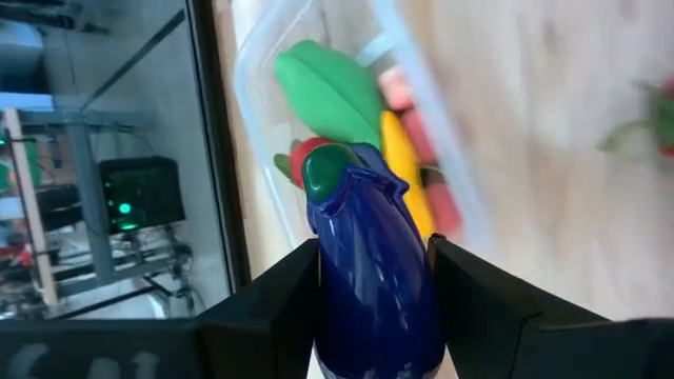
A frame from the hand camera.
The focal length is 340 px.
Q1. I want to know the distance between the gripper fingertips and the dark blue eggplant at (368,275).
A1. 29 mm away.

